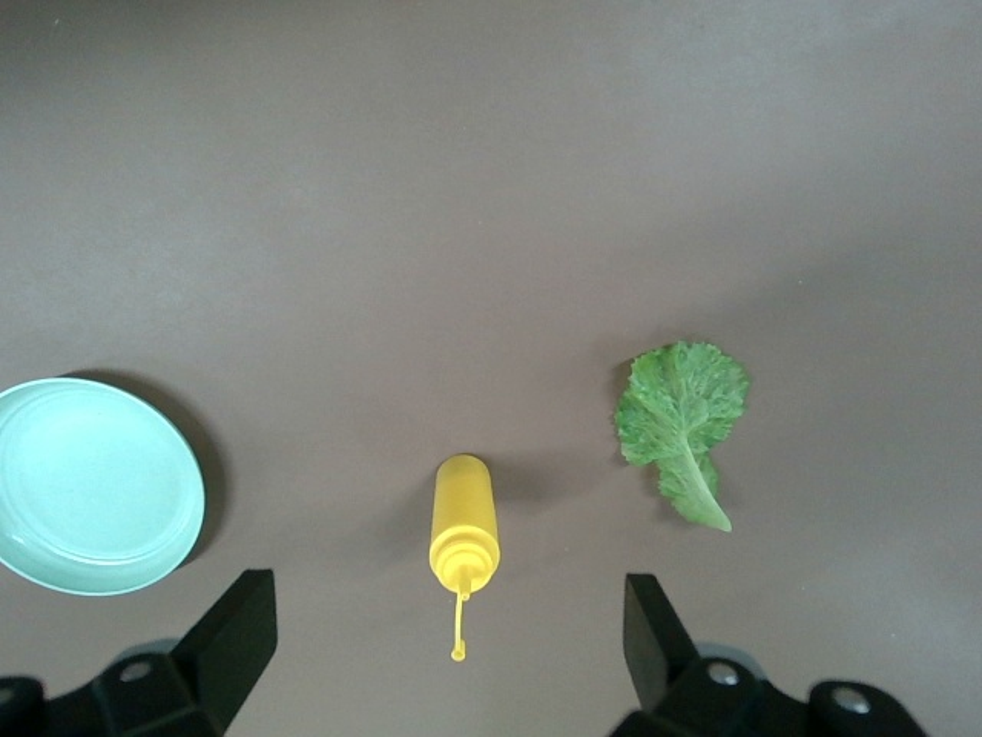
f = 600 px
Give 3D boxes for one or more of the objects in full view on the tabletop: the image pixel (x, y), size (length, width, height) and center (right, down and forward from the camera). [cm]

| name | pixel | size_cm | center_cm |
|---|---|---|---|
| yellow squeeze bottle | [464, 550] | [7.6, 4.5, 15.5] | [-1.5, 12.5, 46.0] |
| green lettuce leaf | [678, 401] | [14.8, 10.5, 3.6] | [16.2, 5.4, 51.0] |

